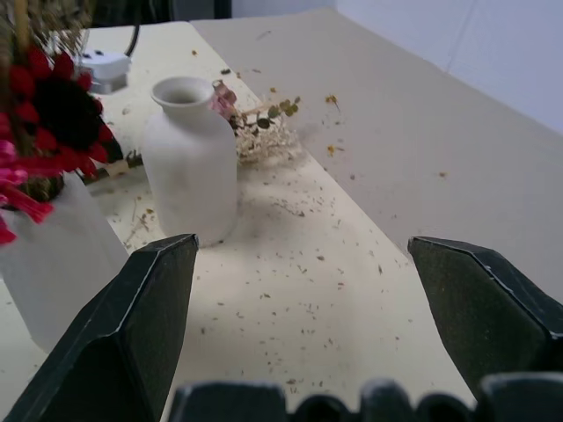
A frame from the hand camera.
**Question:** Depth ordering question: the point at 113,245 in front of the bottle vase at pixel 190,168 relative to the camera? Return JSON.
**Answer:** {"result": true}

